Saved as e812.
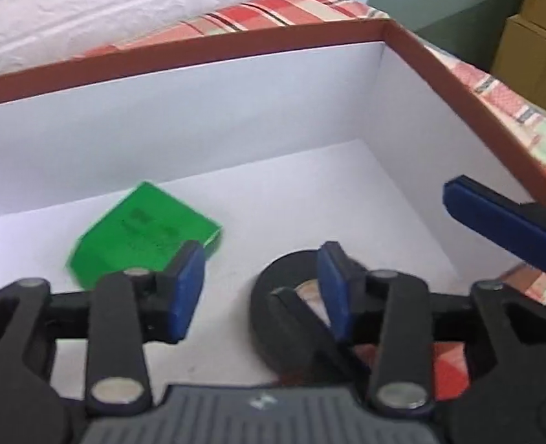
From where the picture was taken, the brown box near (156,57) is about 24.1 centimeters away.
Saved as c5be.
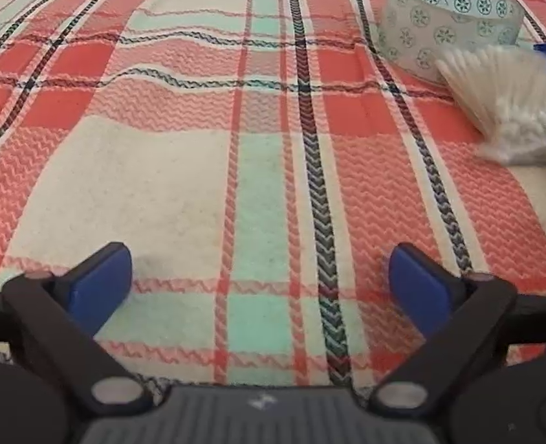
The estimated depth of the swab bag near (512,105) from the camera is 20.2 centimeters.
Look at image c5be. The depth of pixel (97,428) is 5.7 centimeters.
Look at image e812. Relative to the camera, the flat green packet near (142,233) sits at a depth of 26.6 centimeters.
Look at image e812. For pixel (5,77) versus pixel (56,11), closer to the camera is pixel (5,77).
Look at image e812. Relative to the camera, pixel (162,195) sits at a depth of 28.4 centimeters.
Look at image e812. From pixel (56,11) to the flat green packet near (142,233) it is 27.6 centimeters.
